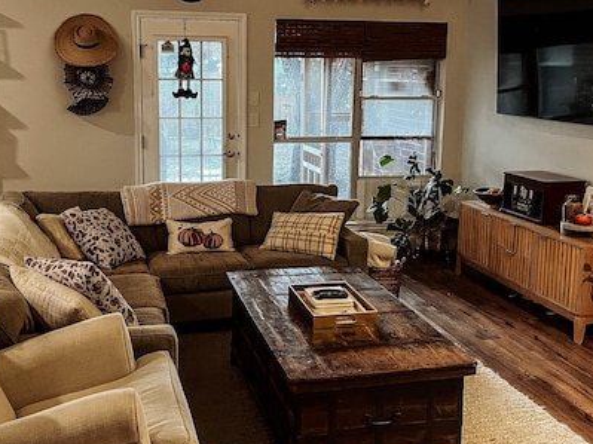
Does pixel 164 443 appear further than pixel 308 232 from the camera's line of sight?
No

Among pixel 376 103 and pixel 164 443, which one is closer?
pixel 164 443

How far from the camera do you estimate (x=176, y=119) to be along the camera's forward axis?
5528 mm

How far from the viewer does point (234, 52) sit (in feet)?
18.2

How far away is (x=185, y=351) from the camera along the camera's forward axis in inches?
155

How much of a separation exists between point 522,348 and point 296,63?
290 cm

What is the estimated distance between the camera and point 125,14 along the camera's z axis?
527cm

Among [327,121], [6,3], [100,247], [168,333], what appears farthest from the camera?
[327,121]

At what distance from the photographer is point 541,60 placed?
488 centimetres

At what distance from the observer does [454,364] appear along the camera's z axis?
2.68m

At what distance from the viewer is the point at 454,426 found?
279cm

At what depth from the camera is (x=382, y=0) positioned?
5815 mm

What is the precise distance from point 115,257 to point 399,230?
2488 mm

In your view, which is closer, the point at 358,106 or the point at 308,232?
the point at 308,232

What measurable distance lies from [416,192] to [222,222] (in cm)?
200

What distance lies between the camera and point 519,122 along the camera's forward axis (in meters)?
5.36

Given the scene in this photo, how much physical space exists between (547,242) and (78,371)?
3036mm

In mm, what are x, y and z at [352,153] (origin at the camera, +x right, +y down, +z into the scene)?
(479, -585, 6078)

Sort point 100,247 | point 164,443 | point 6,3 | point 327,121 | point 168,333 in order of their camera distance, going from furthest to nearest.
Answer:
point 327,121 → point 6,3 → point 100,247 → point 168,333 → point 164,443

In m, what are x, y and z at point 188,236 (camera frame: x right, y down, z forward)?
(-0.67, 0.09, 4.39)

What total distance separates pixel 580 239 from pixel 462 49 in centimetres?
241

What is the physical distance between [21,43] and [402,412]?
155 inches

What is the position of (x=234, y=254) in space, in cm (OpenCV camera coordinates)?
(-38, 20, 436)
